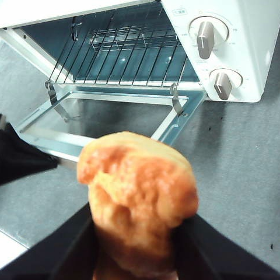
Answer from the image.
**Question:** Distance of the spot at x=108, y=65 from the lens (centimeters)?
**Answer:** Roughly 50.0 cm

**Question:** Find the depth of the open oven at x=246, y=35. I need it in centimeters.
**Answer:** Roughly 24.0 cm

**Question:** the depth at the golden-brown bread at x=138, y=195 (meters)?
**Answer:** Roughly 0.086 m

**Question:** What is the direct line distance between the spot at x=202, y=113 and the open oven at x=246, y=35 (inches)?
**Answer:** Roughly 6.4 in

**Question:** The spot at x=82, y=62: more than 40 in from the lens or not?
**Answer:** No

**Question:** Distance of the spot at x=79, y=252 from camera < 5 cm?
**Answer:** No

